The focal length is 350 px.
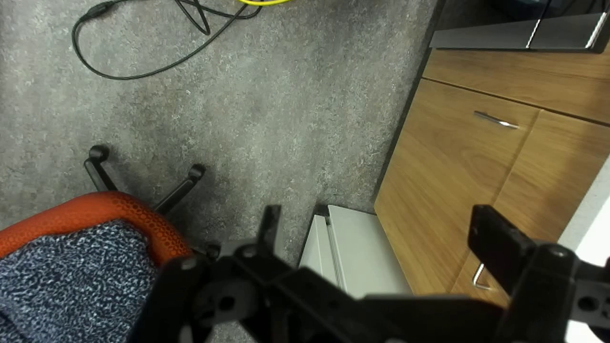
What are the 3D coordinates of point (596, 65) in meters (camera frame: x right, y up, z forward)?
(0.382, 0.140, 0.461)

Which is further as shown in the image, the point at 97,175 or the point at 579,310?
the point at 97,175

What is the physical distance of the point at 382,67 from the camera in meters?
1.168

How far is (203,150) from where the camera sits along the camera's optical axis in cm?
127.6

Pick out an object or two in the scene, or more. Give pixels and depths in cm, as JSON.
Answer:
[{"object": "top drawer", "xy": [548, 190], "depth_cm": 47.9}]

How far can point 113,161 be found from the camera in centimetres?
129.2

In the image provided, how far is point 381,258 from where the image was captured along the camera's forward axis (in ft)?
3.330

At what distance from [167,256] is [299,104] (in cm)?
64.7

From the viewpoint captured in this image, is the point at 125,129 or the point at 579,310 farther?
the point at 125,129

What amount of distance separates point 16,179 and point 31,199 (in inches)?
3.54

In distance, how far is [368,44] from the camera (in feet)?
3.759

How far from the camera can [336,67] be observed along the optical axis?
1170 mm

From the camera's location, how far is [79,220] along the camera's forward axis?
2.591ft

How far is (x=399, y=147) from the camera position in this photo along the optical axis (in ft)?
3.621

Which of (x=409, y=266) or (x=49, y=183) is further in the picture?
(x=49, y=183)

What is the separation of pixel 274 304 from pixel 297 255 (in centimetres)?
135.2

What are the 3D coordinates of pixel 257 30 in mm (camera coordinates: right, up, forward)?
(-158, 460, 1134)

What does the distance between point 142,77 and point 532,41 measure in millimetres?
1115
